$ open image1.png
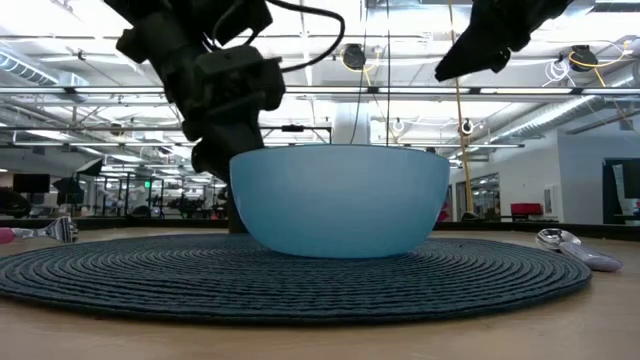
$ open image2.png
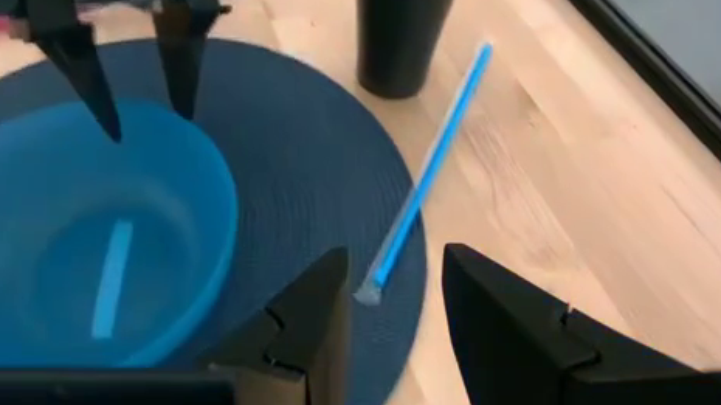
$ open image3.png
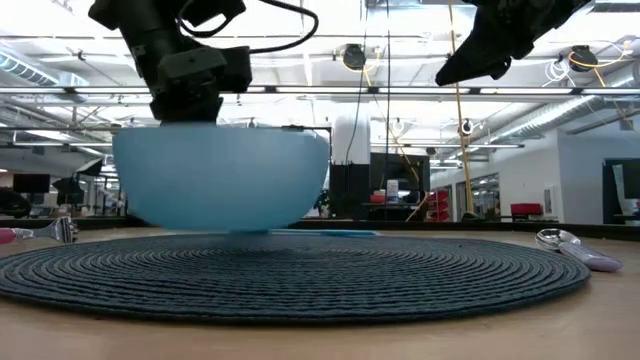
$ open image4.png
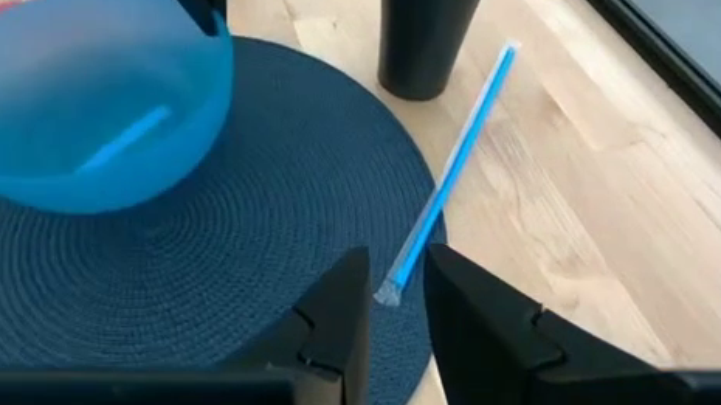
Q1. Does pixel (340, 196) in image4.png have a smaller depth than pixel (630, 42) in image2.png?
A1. yes

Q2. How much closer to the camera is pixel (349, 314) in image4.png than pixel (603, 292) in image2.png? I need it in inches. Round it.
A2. 10 inches

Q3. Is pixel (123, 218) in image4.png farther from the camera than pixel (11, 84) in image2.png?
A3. no

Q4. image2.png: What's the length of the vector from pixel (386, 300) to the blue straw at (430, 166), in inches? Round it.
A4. 4 inches

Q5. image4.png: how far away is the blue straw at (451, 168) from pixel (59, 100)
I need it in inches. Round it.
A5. 11 inches

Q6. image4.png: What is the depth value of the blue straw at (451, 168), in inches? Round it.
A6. 14 inches

